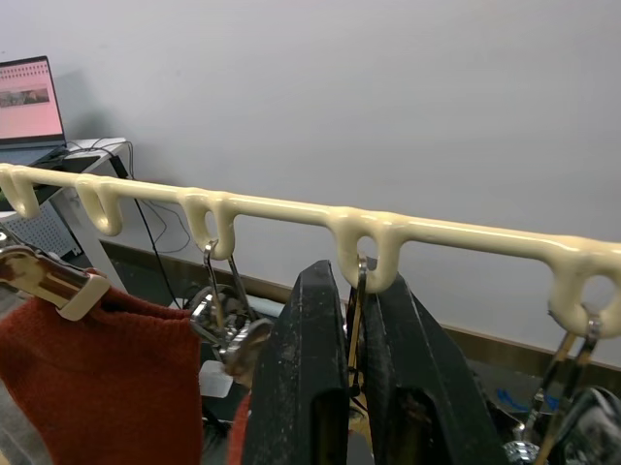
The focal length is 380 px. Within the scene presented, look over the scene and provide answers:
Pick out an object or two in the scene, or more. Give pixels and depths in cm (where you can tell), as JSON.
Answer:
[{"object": "laptop screen", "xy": [32, 96], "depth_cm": 97.4}, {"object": "silver clip", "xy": [354, 328]}]

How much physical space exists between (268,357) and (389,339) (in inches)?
0.85

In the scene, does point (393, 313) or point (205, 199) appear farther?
point (205, 199)

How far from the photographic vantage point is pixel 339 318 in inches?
2.81

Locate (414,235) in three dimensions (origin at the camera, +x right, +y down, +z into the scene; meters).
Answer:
(0.021, 0.001, 0.079)

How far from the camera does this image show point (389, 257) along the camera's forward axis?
3.15 inches

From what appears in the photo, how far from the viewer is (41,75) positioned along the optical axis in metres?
0.960

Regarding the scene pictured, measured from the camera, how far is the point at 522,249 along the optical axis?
7.3cm

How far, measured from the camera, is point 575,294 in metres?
0.076

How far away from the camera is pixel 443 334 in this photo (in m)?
0.069

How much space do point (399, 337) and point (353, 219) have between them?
0.088ft

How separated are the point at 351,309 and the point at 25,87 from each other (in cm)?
122.6

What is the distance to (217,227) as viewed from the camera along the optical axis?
0.331 ft

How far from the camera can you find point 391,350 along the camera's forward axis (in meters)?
0.065

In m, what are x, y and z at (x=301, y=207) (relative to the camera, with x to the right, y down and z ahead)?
(-0.002, -0.006, 0.089)

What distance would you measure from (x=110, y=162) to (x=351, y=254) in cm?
109.0
